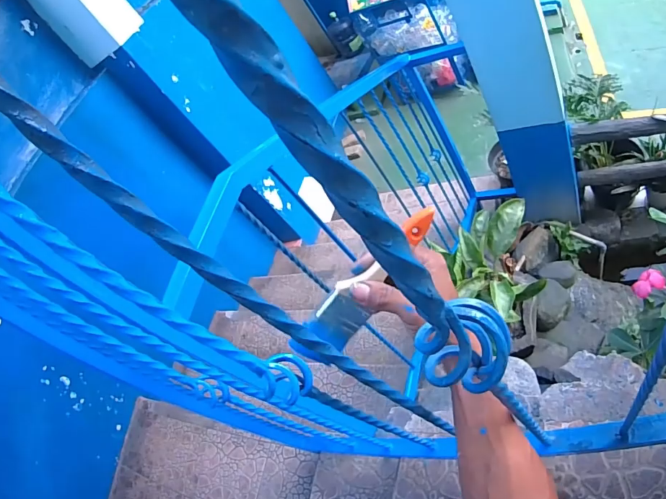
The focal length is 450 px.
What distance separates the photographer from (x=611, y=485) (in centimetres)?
52.9

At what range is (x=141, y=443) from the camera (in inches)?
73.00

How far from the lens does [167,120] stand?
7.595 feet

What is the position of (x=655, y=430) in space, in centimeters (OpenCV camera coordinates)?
(40.5, 23.4, 41.9)

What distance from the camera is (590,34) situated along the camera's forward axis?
3409mm

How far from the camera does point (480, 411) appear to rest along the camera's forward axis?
14.85 inches

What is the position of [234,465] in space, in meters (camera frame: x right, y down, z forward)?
(-0.385, 0.822, 1.522)

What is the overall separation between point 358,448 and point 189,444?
1.09 m

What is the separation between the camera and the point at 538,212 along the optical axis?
7.265 feet

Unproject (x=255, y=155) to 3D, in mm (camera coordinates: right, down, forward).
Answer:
(-147, -177, 821)

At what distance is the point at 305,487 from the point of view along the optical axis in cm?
132.9

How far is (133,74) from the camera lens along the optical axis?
2.06 metres

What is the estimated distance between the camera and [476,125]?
3.21 meters
